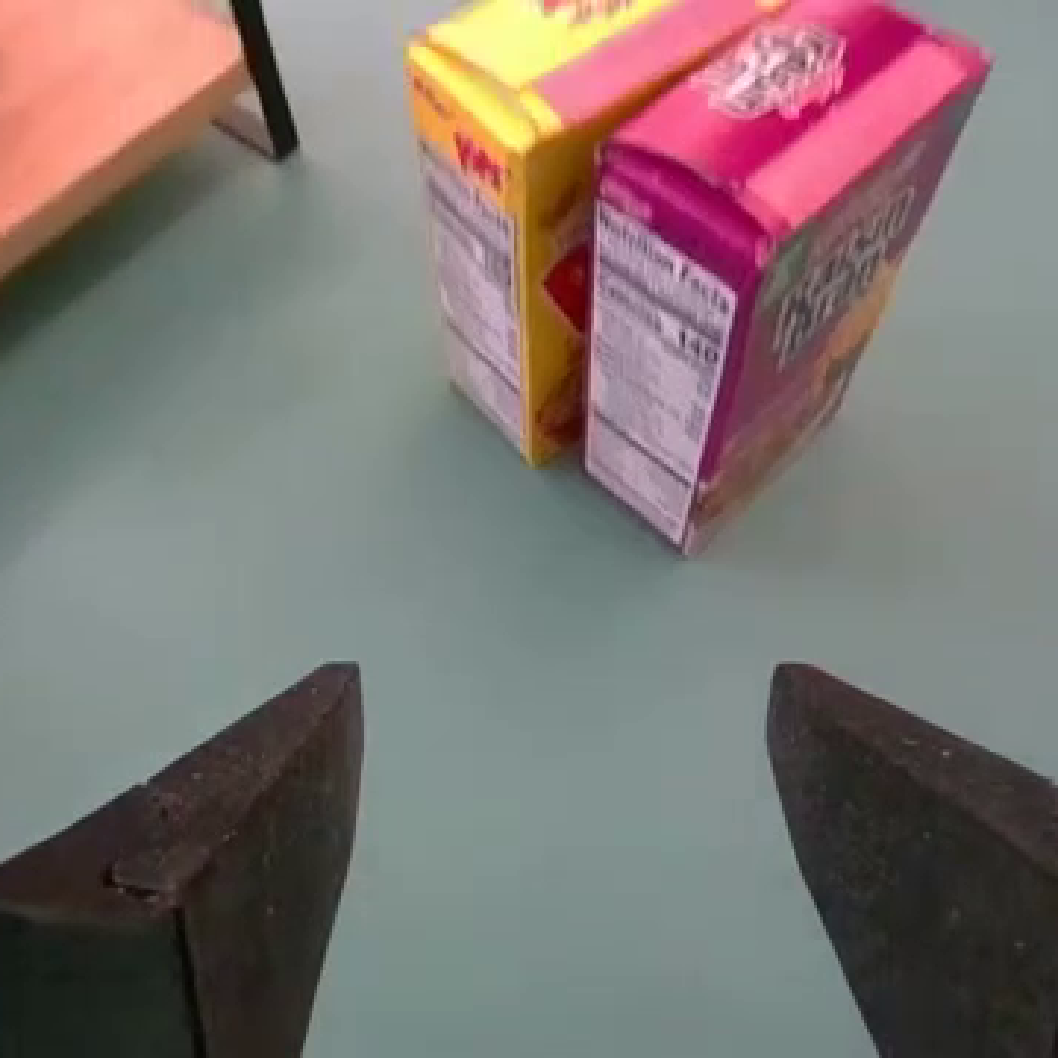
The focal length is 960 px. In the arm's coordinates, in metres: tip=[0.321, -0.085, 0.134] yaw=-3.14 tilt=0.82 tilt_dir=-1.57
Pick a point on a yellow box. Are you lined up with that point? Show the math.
Yellow box: at (536, 72)
Going straight down, the gripper lands at: (526, 879)
Gap right in the picture ≈ 0.000 m
Gap up in the picture ≈ 0.134 m
Picture right, in the arm's axes = (cos(yaw), sin(yaw)) = (cos(-3.14), sin(-3.14)) = (-1.000, -0.002)
Picture up, in the arm's axes = (-sin(yaw), cos(yaw)) = (0.002, -1.000)
Move = gap right × picture right + gap up × picture up = 0.000 × (-1.000, -0.002) + 0.134 × (0.002, -1.000) = (0.000, -0.134) m
New position = tip + move = (0.321, -0.085) + (0.000, -0.134) = (0.321, -0.219) m
Distance to move = √(0.000² + (-0.134)²) = 0.134 m
Lined up (within 0.02 m)? 0.134 ≥ 0.02, so no
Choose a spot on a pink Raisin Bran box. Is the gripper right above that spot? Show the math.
Pink Raisin Bran box: at (771, 174)
Going straight down, the gripper lands at: (526, 879)
Gap right in the picture ≈ 0.041 m
Gap up in the picture ≈ 0.102 m
Picture right, in the arm's axes = (cos(yaw), sin(yaw)) = (cos(-3.14), sin(-3.14)) = (-1.000, -0.002)
Picture up, in the arm's axes = (-sin(yaw), cos(yaw)) = (0.002, -1.000)
Move = gap right × picture right + gap up × picture up = 0.041 × (-1.000, -0.002) + 0.102 × (0.002, -1.000) = (-0.041, -0.102) m
New position = tip + move = (0.321, -0.085) + (-0.041, -0.102) = (0.280, -0.187) m
Distance to move = √((-0.041)² + (-0.102)²) = 0.110 m
Lined up (within 0.02 m)? 0.110 ≥ 0.02, so no
